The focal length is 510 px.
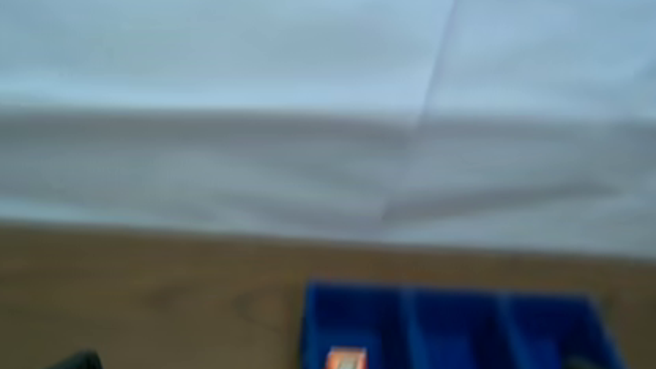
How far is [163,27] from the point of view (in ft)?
1.569

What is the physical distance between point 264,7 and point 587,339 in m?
0.460

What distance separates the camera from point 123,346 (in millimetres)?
514

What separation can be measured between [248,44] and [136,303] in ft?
0.994

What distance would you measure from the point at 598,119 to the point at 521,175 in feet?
0.331

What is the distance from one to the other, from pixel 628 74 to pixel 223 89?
0.414 m

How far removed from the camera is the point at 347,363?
50.7 cm

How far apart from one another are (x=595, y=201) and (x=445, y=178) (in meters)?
0.201

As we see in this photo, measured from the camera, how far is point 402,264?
0.666m

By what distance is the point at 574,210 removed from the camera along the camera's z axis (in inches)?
25.42

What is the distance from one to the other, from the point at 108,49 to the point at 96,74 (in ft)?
0.099

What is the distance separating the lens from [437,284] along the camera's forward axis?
2.127 ft

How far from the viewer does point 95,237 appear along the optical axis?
0.614 m

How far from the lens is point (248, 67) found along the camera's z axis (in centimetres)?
50.2

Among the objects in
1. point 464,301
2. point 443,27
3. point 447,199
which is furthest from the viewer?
point 447,199

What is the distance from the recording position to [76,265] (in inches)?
22.72

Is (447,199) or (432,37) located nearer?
(432,37)

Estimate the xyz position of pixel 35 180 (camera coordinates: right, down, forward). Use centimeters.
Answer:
(-33.4, -0.4, 57.6)

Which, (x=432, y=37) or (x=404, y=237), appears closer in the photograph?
(x=432, y=37)

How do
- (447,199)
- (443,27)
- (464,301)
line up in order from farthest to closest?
(447,199) > (464,301) > (443,27)

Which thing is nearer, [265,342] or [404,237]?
[265,342]

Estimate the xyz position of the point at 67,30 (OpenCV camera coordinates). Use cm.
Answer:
(-24.3, -14.3, 47.4)

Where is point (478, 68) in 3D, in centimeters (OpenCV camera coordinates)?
(15.0, -11.5, 51.5)
